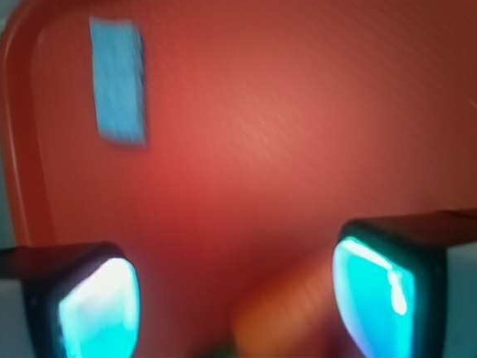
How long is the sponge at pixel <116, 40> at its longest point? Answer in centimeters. 7.8 centimeters
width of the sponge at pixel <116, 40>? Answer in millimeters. 32 millimeters
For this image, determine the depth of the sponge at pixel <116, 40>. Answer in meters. 0.166 meters
